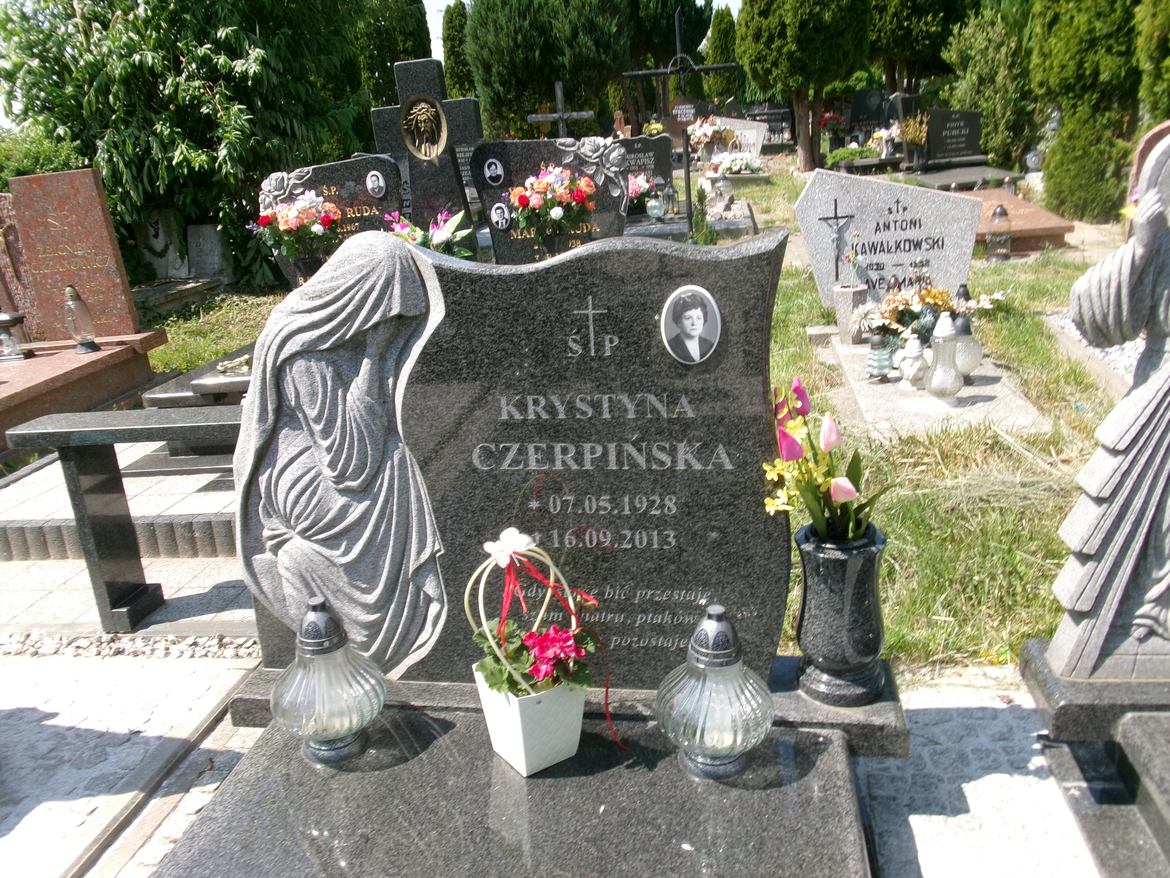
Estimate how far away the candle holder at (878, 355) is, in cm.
360.2
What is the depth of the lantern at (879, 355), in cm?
360.2
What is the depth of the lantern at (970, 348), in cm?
375.0
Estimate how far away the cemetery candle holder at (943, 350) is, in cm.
327.2
